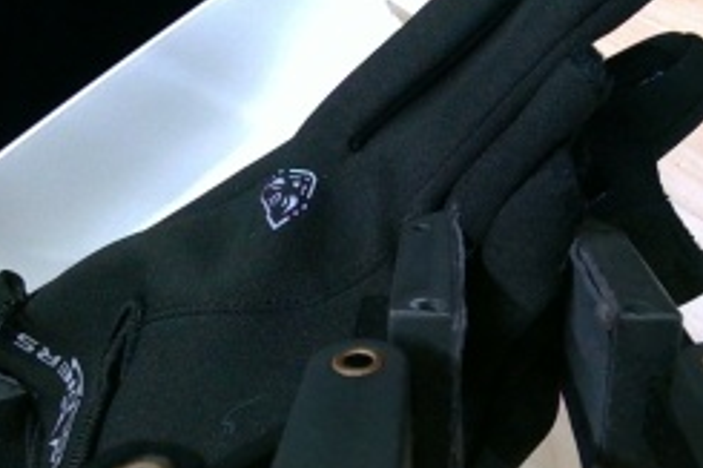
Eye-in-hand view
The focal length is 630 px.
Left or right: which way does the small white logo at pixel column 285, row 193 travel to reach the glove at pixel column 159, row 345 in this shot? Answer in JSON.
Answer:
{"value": "left"}
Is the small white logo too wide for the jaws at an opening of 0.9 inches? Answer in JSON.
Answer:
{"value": false}
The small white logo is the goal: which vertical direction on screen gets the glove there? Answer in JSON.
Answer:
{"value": "up"}
